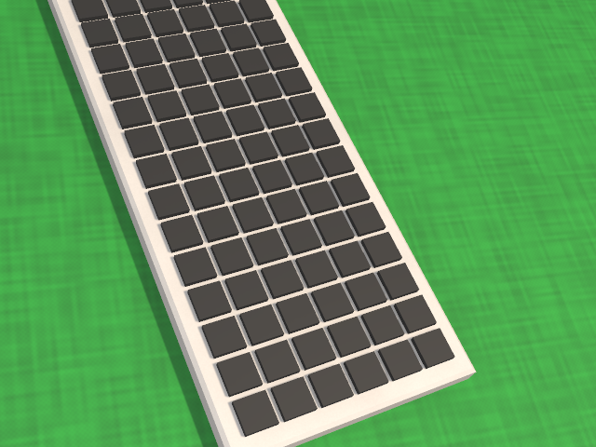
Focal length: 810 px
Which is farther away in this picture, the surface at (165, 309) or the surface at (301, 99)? The surface at (301, 99) is further away.
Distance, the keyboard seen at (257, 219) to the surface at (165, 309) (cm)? Approximately 6 centimetres.
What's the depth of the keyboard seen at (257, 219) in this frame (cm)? 41 centimetres from the camera.
